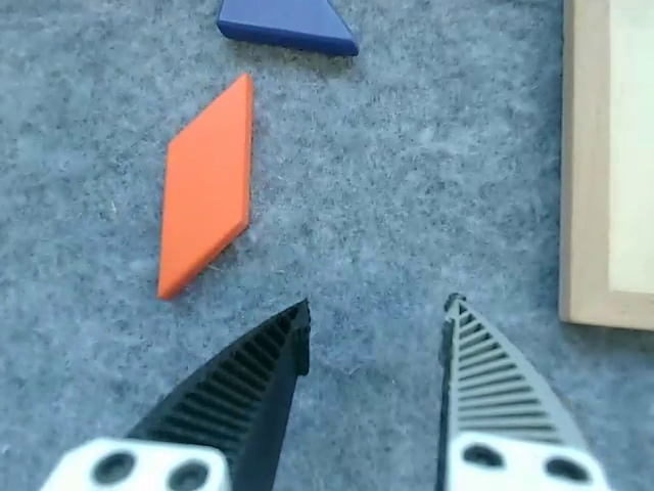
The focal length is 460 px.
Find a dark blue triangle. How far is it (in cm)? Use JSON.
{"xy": [288, 23], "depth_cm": 14.4}
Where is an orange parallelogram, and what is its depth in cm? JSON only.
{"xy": [206, 184], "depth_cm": 14.0}
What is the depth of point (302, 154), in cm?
14.6
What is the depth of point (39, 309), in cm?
14.9
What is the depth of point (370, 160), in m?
0.143
